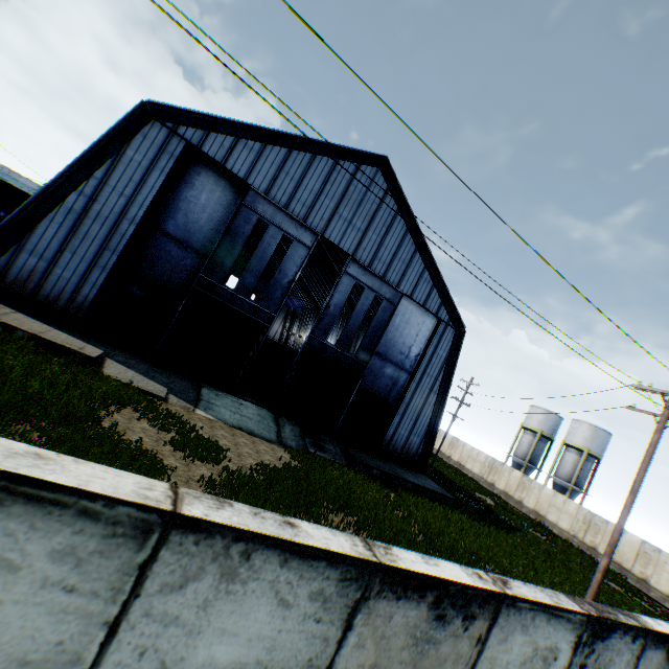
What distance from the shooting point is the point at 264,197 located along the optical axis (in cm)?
1827

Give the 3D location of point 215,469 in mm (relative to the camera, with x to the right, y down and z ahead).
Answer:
(-3827, 4366, 10789)

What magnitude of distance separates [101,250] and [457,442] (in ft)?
152

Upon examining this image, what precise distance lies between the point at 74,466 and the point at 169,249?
18.3 m

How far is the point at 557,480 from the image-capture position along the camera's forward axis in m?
39.8

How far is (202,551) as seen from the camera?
59.7 inches

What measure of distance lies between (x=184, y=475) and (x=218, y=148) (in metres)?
15.7

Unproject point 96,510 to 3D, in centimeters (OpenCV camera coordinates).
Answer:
(-95, 70, 133)

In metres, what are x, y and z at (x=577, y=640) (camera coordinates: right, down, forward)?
(2.08, 2.62, 2.87)

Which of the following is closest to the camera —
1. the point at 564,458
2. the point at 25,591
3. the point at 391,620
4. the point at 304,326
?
the point at 25,591

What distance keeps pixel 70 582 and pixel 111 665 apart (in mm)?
443

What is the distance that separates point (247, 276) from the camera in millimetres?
18375

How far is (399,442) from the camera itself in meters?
24.0

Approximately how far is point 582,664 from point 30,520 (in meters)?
4.34

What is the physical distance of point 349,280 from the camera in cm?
2080

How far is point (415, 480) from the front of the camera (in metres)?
21.3

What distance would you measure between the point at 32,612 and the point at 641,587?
40834 mm

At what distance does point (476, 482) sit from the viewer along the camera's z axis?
133 ft

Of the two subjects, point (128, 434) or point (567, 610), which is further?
point (128, 434)

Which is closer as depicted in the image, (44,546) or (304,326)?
(44,546)

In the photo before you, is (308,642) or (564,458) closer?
(308,642)

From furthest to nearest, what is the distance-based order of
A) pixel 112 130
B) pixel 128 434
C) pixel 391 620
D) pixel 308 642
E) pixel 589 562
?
pixel 589 562 > pixel 112 130 > pixel 128 434 > pixel 391 620 > pixel 308 642

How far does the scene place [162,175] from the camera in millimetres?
16406
